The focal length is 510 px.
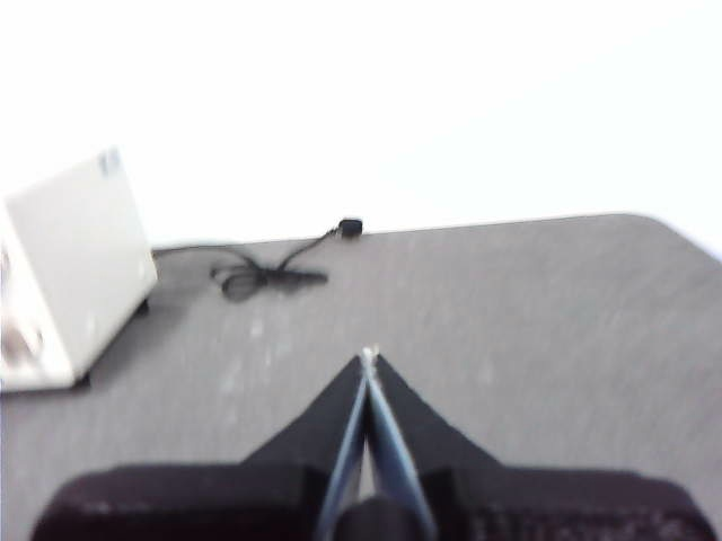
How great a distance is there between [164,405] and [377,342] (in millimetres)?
205

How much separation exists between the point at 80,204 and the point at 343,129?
14.34 inches

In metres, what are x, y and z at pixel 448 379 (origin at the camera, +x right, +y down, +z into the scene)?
(0.070, 0.099, 0.455)

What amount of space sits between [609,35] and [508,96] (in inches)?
5.61

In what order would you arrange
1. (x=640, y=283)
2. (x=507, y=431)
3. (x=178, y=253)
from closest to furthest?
(x=507, y=431) → (x=640, y=283) → (x=178, y=253)

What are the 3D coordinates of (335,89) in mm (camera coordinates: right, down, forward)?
(-47, -243, 689)

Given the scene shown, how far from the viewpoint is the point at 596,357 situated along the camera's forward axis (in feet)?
1.54

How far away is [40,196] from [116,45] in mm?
351

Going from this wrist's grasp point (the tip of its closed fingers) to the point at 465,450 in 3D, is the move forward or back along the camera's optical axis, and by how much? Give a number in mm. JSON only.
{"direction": "back", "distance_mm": 50}

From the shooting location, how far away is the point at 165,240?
0.79m

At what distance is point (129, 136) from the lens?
2.351 feet

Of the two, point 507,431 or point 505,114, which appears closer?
point 507,431

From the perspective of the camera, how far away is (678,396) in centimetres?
41.7

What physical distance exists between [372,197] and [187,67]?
0.30 meters

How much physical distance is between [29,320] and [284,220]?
41.1cm

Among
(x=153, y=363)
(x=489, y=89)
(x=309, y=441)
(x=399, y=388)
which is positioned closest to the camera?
(x=309, y=441)

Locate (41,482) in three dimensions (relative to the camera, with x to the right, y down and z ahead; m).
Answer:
(-0.243, 0.159, 0.376)

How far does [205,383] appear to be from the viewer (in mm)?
473

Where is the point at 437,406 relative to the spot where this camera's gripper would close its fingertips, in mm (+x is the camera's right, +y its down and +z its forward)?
(56, 89, 291)

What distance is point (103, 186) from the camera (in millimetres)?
502

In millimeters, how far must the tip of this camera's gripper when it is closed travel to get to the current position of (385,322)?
416

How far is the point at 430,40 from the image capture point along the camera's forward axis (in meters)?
0.66

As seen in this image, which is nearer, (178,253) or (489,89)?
(489,89)

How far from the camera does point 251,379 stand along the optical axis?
47.7cm

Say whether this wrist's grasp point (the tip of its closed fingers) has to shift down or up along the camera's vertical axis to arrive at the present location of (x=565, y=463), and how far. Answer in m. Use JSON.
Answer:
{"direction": "down", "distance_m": 0.113}

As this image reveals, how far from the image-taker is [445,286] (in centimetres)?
61.2

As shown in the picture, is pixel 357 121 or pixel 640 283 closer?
pixel 640 283
